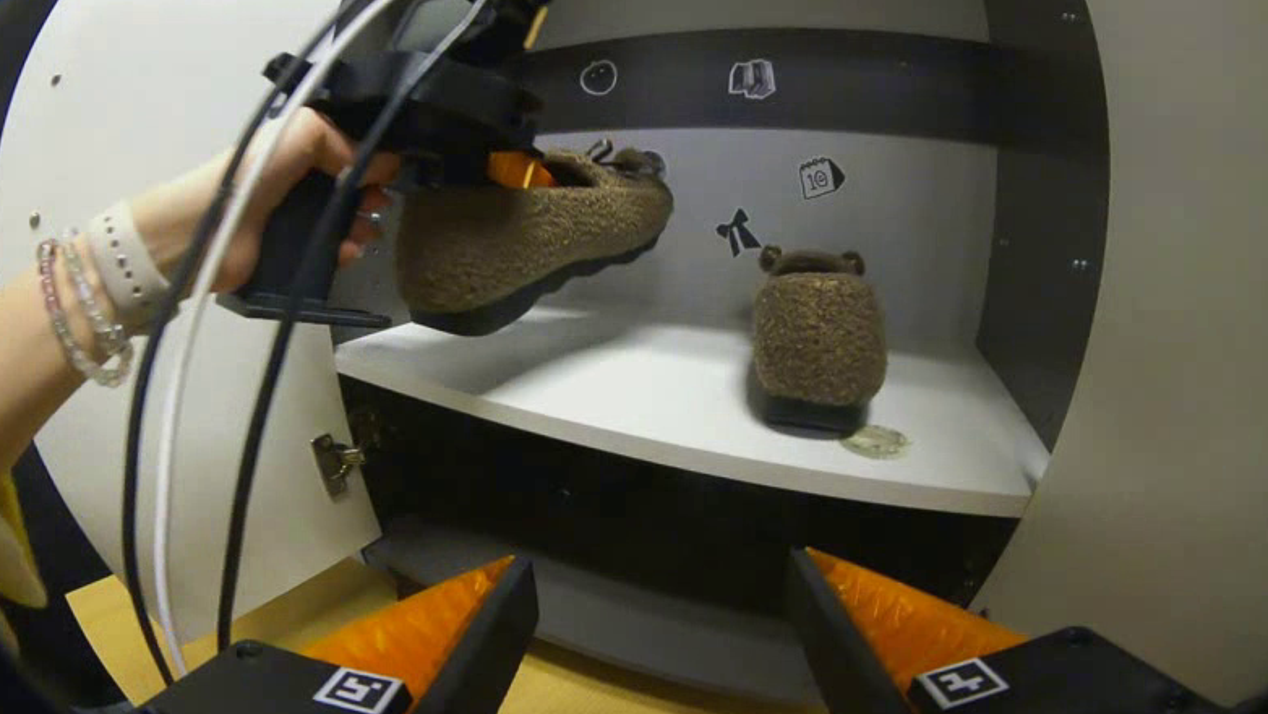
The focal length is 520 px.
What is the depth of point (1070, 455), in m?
0.149
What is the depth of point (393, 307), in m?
0.418
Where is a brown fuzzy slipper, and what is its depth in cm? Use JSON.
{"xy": [821, 352], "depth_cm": 24.0}
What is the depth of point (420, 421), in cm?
45.0
